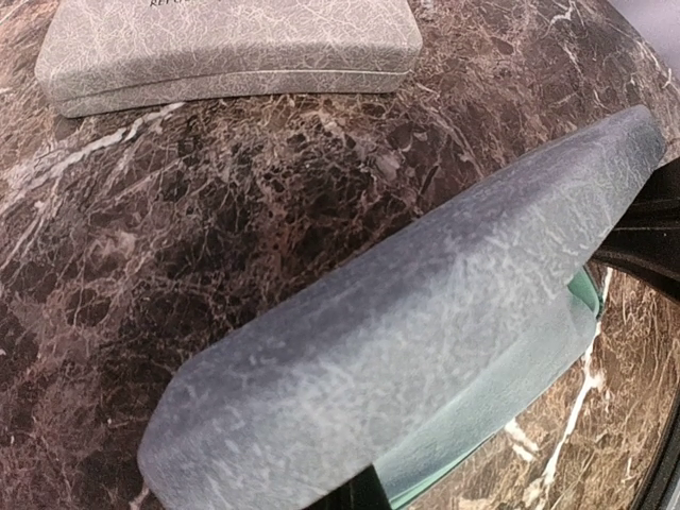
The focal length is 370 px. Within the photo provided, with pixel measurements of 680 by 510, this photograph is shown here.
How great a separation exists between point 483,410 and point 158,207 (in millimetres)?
148

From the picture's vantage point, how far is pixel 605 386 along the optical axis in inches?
5.72

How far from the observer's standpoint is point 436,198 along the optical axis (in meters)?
0.149

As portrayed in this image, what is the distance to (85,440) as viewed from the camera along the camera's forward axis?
10.1 cm

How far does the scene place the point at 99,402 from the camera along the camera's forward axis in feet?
0.348

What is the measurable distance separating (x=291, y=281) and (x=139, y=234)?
0.197 ft

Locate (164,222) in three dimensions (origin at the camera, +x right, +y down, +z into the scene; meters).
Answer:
(-0.062, -0.013, 0.126)

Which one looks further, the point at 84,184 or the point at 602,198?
the point at 84,184

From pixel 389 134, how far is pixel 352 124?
0.017m

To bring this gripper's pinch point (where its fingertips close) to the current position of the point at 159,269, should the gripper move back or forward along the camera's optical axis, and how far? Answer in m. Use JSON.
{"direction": "forward", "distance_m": 0.030}

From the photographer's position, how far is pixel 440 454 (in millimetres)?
118

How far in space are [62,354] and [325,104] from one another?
0.148 metres

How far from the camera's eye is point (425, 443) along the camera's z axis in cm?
11.8

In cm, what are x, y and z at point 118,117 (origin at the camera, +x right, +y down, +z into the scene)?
(-9.2, -6.0, 13.2)

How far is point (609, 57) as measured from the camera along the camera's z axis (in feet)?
0.739

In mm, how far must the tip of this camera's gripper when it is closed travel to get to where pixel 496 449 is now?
81

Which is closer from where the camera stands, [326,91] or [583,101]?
[326,91]

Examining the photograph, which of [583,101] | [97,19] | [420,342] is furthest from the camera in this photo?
[583,101]

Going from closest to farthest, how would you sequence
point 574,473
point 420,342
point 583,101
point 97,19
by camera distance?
1. point 420,342
2. point 97,19
3. point 574,473
4. point 583,101

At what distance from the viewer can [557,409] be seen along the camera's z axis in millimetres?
137

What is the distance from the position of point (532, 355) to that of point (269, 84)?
0.158m

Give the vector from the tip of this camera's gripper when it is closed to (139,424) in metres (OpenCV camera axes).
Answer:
(-0.070, 0.005, 0.015)

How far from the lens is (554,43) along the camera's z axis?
8.10 inches

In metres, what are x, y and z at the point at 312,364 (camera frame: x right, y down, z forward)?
(-0.002, 0.014, 0.044)

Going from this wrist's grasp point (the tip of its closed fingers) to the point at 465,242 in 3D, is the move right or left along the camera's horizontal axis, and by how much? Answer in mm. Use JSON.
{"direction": "right", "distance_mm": 18}

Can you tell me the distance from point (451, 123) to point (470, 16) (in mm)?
102

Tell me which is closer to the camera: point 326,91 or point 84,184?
point 84,184
